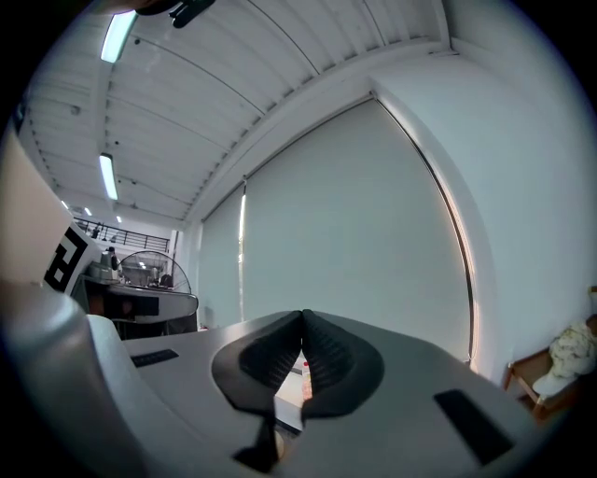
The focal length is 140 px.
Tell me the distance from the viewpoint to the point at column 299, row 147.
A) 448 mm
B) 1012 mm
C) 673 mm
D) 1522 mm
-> D
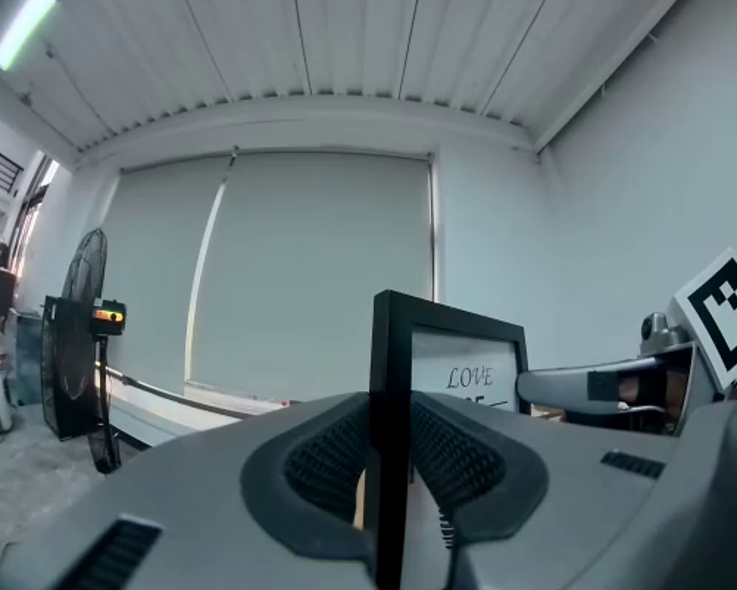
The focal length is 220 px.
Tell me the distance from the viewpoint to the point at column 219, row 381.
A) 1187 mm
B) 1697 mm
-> B
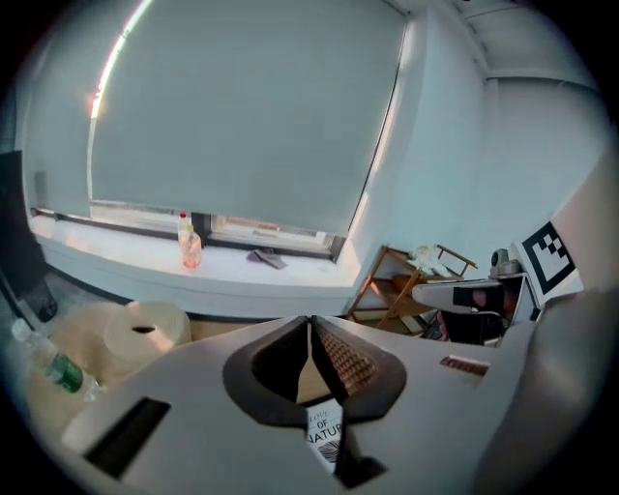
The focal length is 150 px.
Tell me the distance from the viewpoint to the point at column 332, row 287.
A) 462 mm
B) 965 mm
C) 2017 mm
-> B
